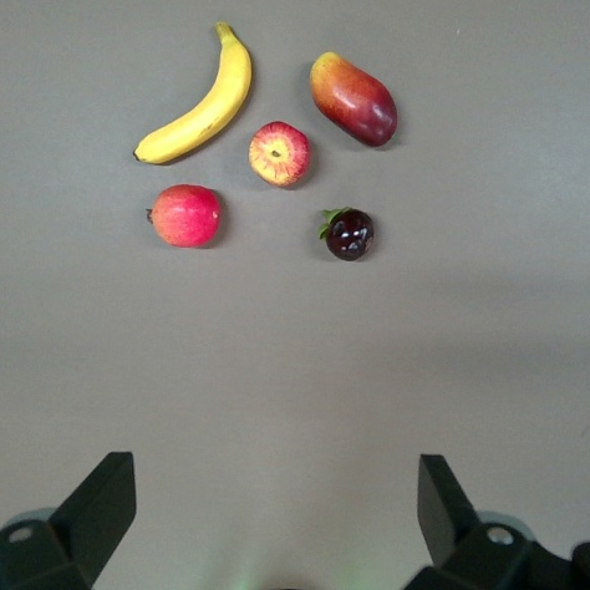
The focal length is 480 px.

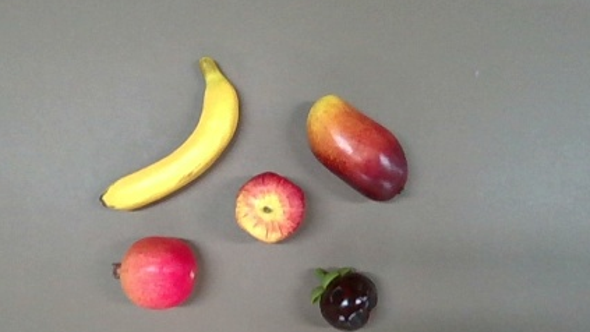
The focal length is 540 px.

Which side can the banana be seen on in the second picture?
Left.
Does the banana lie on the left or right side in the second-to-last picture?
Left.
